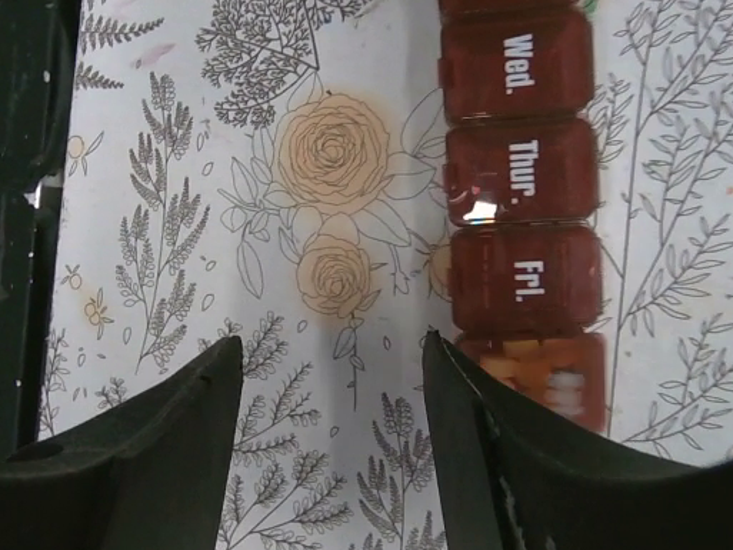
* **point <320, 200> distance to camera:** 18.9 centimeters
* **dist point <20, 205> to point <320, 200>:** 13.0 centimeters
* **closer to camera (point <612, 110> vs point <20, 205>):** point <612, 110>
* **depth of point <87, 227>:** 21.0 centimeters
